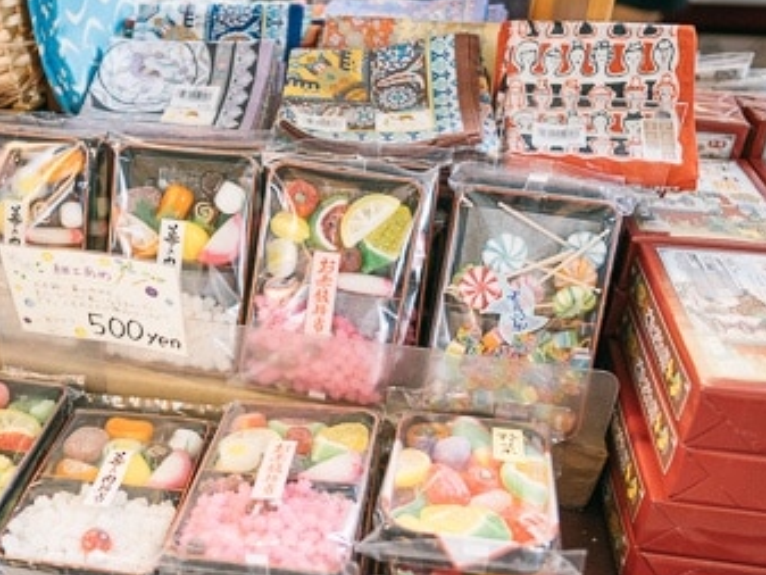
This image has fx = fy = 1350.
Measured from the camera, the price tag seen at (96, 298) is 34.7 inches away.
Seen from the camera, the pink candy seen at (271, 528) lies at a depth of 30.2 inches.
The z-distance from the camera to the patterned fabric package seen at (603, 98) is 34.6 inches.
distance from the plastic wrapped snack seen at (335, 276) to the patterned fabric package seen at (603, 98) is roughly 8.5 inches
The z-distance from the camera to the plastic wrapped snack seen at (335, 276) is 33.6 inches.
